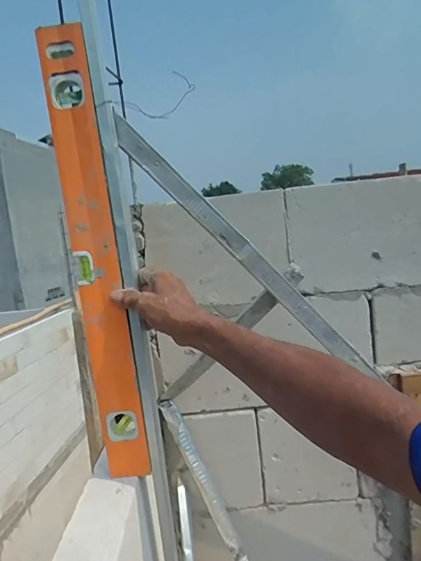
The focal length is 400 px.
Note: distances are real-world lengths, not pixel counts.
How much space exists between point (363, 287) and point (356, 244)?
0.266 feet

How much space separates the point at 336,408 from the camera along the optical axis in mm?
358

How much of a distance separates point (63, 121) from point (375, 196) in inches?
20.39

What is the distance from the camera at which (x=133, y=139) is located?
0.528 meters

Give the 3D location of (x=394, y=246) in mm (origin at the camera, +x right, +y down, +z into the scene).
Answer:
(335, -61, 719)

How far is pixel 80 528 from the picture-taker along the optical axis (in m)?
0.457

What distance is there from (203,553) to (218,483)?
0.170m

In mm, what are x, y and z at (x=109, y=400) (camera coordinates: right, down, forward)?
(-137, 164, 537)

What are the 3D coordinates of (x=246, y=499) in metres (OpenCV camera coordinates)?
(0.071, 0.434, 0.783)

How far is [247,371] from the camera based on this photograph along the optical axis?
416 mm

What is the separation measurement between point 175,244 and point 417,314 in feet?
1.520

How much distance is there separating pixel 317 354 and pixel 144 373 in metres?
0.245

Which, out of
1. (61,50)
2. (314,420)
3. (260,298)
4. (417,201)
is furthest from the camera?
(417,201)

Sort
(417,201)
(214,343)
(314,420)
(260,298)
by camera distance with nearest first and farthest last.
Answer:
(314,420) → (214,343) → (260,298) → (417,201)

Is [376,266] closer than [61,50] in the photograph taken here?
No

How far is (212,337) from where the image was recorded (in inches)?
17.16

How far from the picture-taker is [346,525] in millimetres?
791

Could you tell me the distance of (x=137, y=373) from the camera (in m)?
0.531

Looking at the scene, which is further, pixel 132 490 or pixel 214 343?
pixel 132 490

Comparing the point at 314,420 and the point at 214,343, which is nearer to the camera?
the point at 314,420

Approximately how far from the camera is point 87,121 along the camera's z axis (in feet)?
1.611

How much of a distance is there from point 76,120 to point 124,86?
31.3cm

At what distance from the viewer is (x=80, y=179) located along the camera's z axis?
49.9 centimetres
